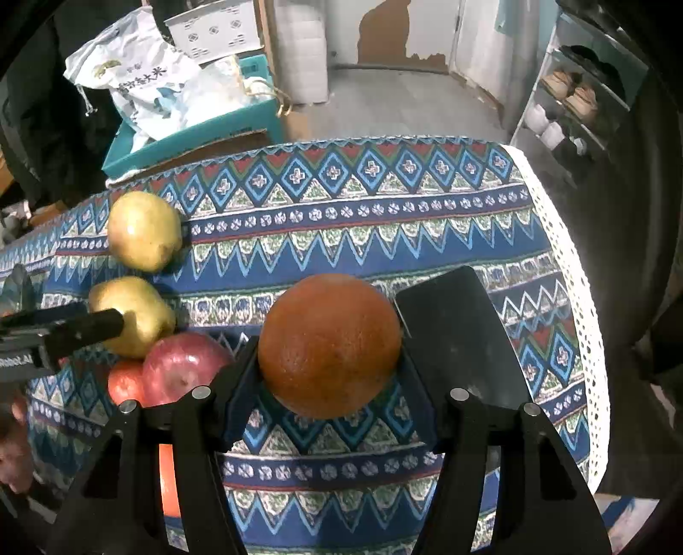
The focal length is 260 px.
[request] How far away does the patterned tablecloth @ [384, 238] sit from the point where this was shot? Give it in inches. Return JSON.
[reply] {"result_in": 8.6}
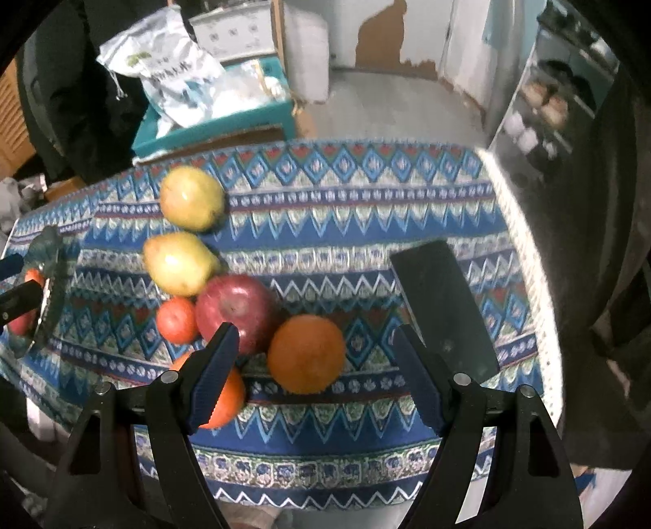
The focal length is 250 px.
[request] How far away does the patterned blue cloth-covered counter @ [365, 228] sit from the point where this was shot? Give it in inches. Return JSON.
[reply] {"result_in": 10.7}
